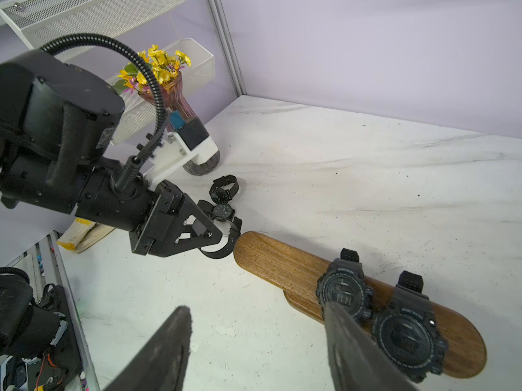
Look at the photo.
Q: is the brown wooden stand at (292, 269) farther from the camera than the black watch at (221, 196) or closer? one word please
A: closer
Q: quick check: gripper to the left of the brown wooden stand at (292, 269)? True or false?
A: true
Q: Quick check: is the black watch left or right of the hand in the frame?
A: left
